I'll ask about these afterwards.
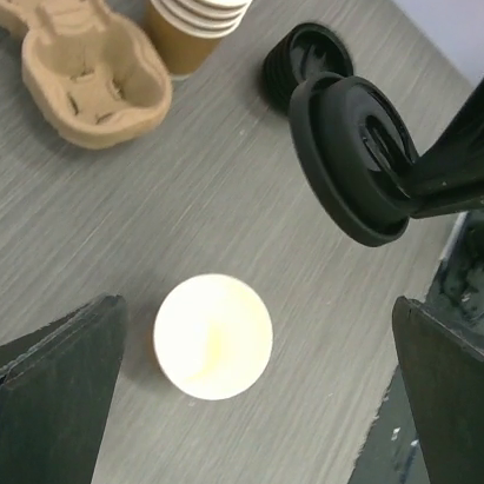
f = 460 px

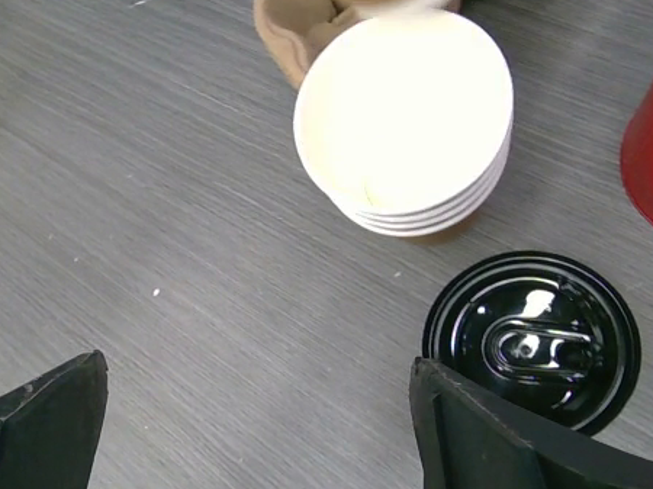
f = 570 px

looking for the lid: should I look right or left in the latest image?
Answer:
right
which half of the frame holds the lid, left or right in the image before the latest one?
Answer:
right
